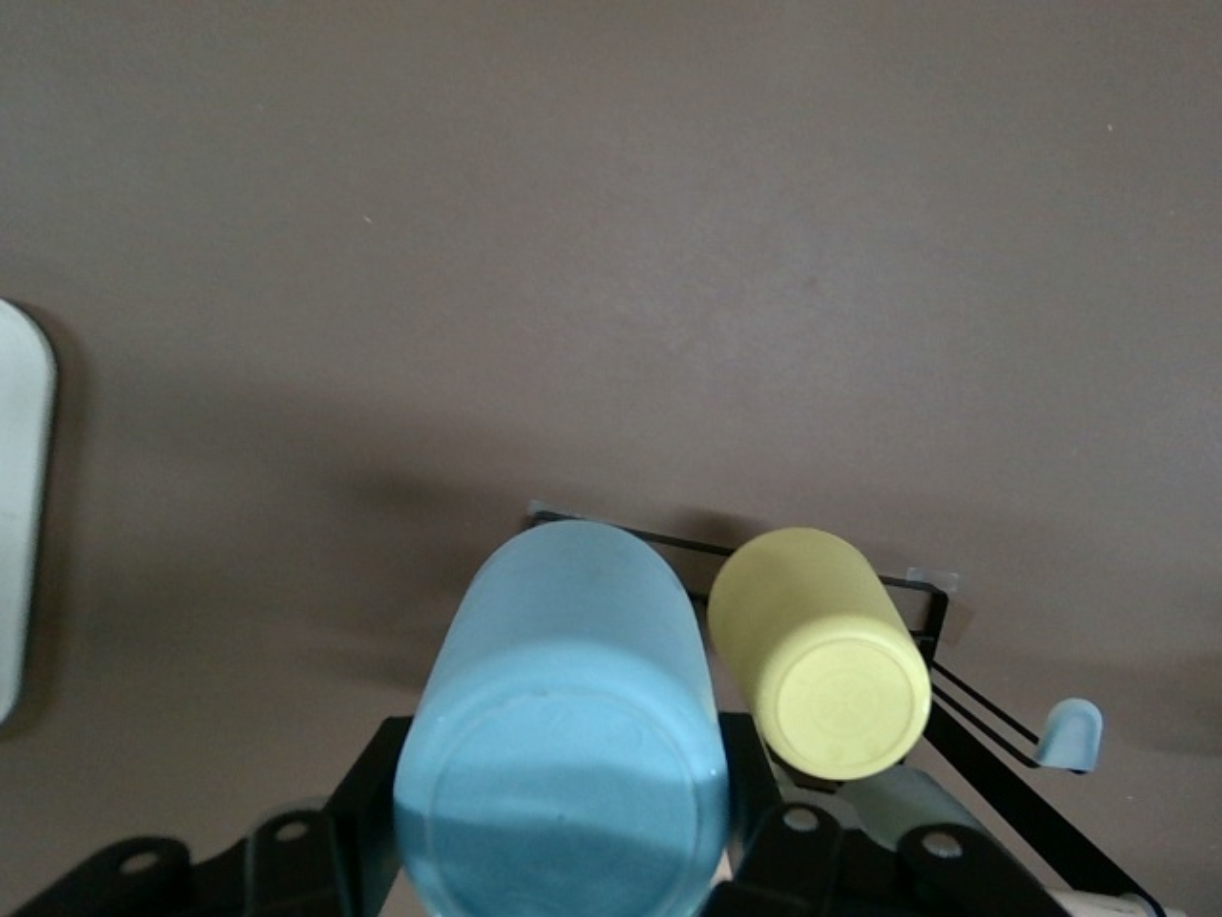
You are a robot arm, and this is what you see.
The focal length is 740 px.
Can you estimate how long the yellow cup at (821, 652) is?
Based on the photo, the length of the yellow cup at (821, 652) is estimated at 9.9 cm.
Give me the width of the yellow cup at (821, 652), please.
A grasp on the yellow cup at (821, 652) requires a jaw opening of about 5.9 cm.
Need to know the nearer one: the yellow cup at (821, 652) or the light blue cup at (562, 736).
Out of the yellow cup at (821, 652) and the light blue cup at (562, 736), closest to the camera is the light blue cup.
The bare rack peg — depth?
From the viewpoint of this photo, the bare rack peg is 26.1 cm away.
